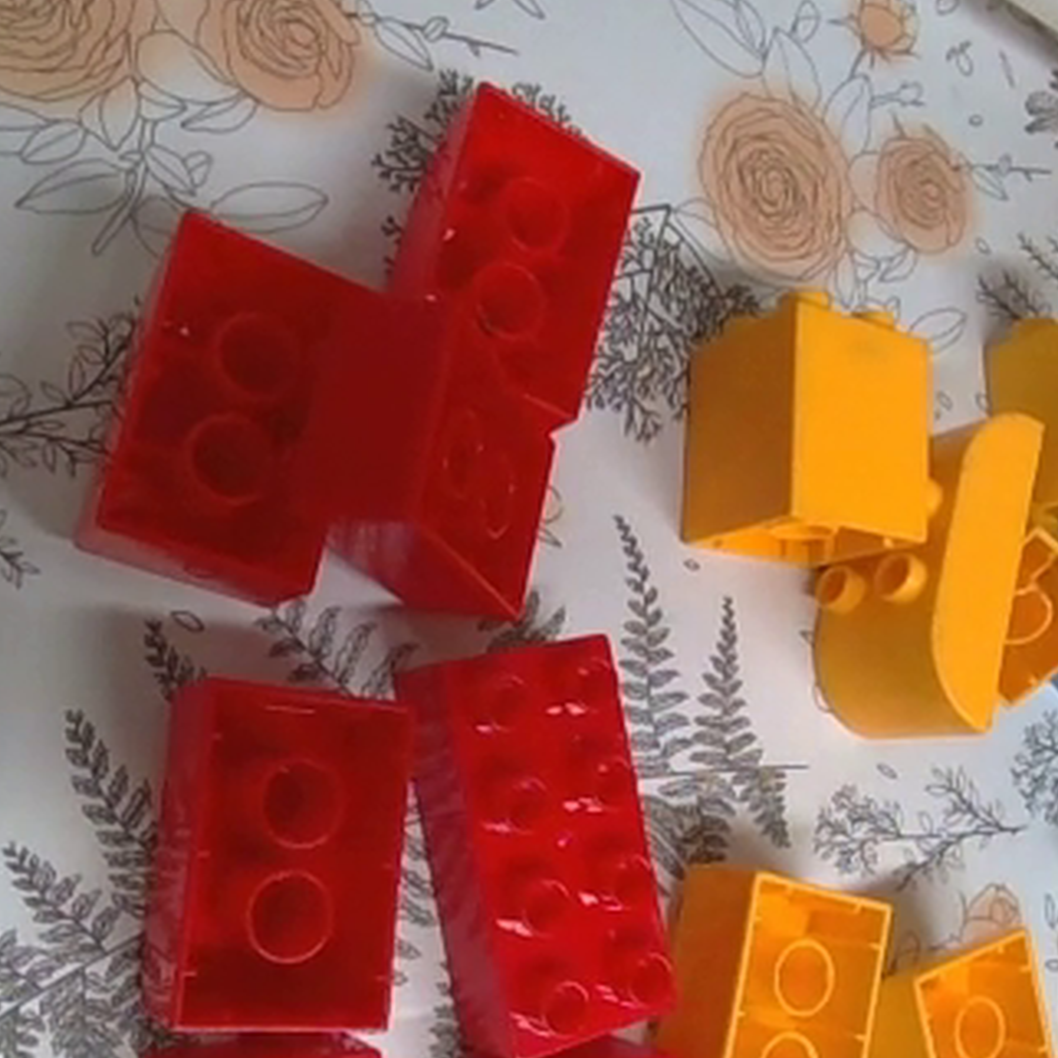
What's the overall length of the longer red lego near (527, 793)? I need it in cm.
Answer:
6.1 cm.
What would you say the width of the longer red lego near (527, 793) is? I need it in cm.
Answer:
3.5 cm.
Tell me the distance from the viewpoint to the orange lego near (777, 957). I need it in cm.
Answer:
21.9 cm.
